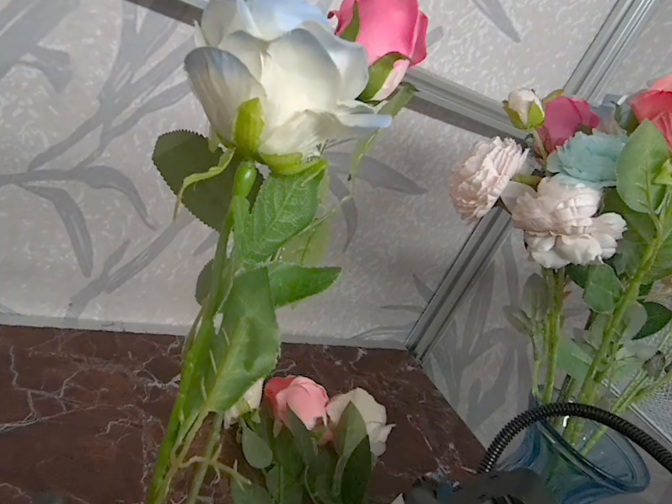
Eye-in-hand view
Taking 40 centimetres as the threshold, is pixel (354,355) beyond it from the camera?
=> Yes.
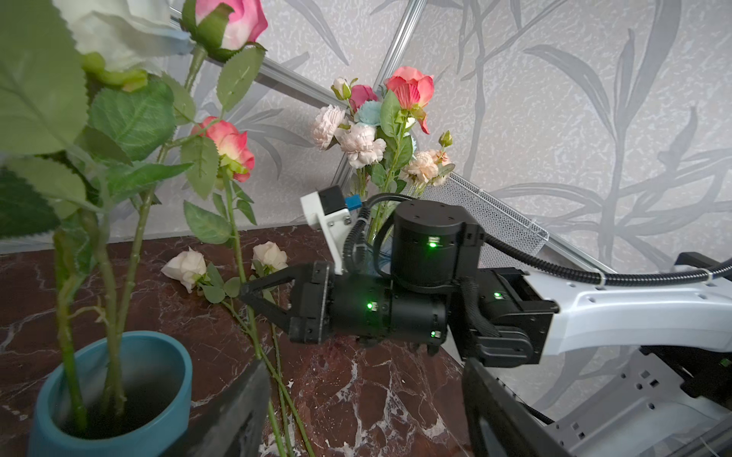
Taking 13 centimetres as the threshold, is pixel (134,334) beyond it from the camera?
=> Yes.
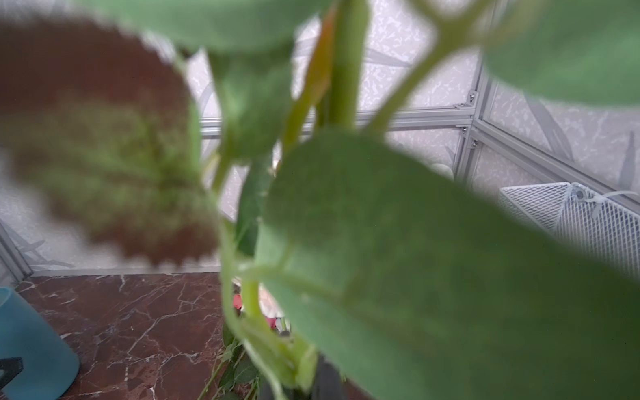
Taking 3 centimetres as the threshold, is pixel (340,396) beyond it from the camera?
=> Yes.
